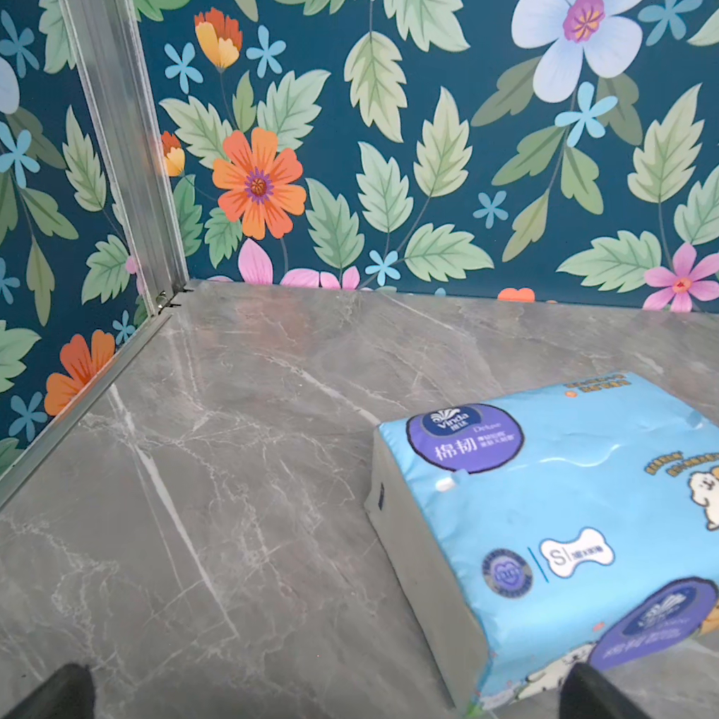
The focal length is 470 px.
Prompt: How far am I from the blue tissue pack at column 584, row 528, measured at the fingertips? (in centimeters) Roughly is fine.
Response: 11 cm

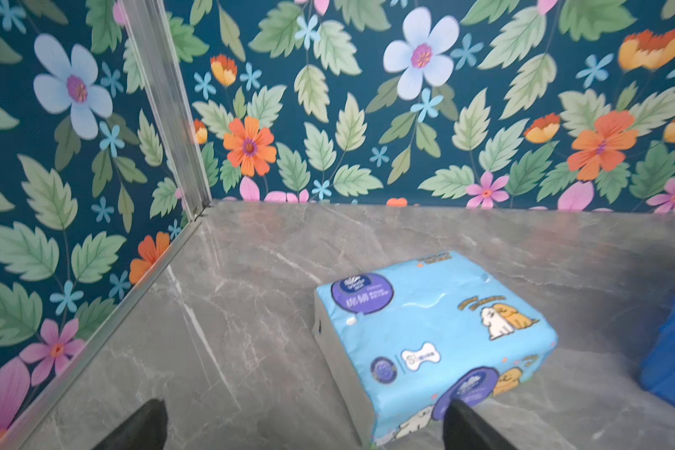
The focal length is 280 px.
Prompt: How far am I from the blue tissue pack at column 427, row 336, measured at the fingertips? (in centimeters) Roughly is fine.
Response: 12 cm

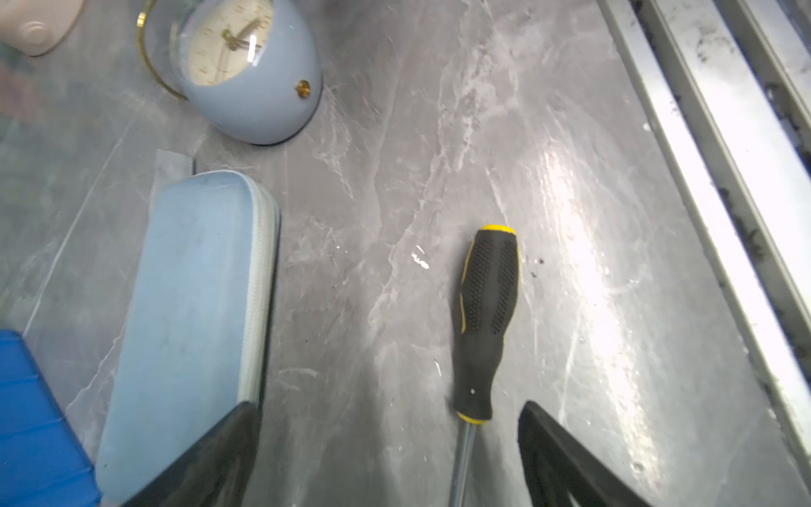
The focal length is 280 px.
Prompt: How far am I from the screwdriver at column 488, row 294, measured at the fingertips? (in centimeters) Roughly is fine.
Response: 6 cm

